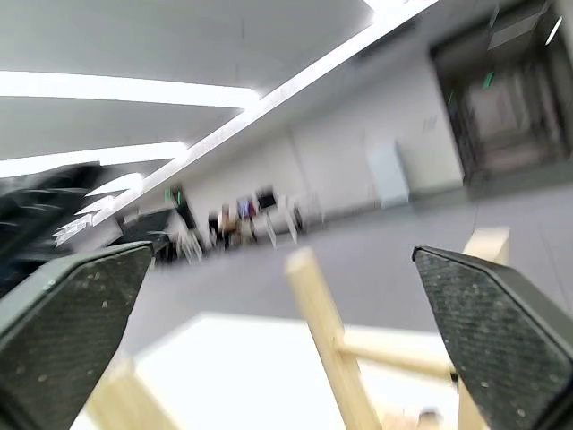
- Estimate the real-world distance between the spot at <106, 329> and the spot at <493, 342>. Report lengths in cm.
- That's roughly 9.4 centimeters.
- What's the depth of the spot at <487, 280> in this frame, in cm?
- 6.3 centimeters or so.
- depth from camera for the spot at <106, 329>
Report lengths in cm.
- Around 7.1 centimeters.
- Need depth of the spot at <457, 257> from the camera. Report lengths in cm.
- 7.6 centimeters or so.
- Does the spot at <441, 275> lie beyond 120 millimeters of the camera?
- Nope
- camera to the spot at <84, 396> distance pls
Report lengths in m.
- I'd estimate 0.063 meters.
